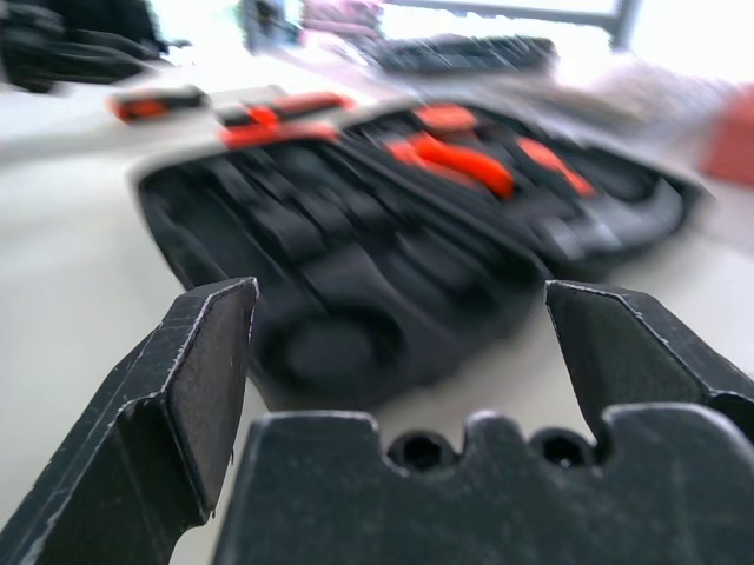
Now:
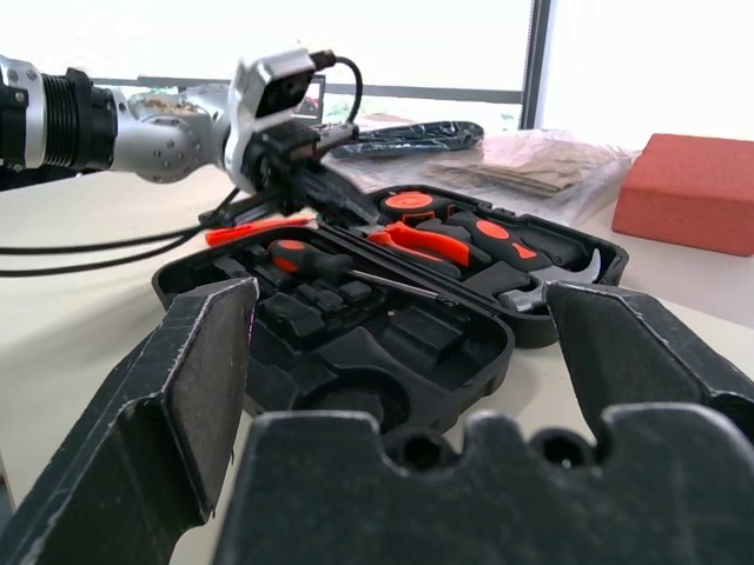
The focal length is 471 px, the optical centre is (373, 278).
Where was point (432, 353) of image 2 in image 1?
[443, 289]
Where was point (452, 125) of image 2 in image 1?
[523, 41]
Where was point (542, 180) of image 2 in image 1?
[616, 105]
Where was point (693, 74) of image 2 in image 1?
out of view
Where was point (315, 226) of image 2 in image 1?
[334, 136]
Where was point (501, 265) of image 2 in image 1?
[544, 192]
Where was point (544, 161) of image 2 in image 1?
[622, 84]
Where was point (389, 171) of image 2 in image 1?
[439, 87]
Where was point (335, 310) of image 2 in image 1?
[337, 231]
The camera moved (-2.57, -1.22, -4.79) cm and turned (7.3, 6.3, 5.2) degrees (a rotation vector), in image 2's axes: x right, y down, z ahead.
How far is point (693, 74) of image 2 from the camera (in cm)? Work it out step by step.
Match in image 1: out of view, so can't triangulate
Depth by eye ≈ 80.0 cm
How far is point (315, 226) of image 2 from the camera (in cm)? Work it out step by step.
Match in image 1: (334, 136)
Lens distortion: small
Without the rotation = (334, 136) rotated by (-7.3, -6.3, -5.2) degrees = (273, 204)
Disparity in x = 273 - 315 = -42 px
Pixels from centre = 273 - 373 = -100 px
Depth = (focal length * move right - pixels from centre * move ahead) / disparity = (471 * (-2.57) - (-100) * (-4.79)) / (-42) = (-1210.47 - 479) / (-42) = -1689.47 / (-42) = 40.2 cm
